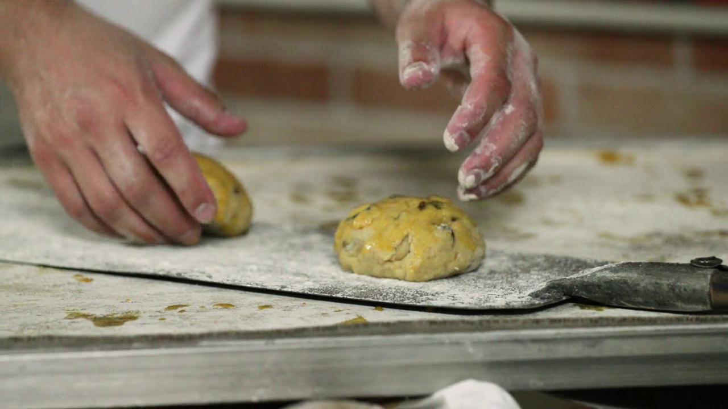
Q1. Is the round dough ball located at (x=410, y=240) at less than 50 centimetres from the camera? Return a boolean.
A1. false

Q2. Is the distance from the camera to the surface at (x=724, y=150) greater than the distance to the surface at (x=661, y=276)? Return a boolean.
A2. true

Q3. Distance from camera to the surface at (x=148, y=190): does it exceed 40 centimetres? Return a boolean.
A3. true

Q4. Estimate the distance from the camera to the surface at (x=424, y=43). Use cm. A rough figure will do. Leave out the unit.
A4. 76

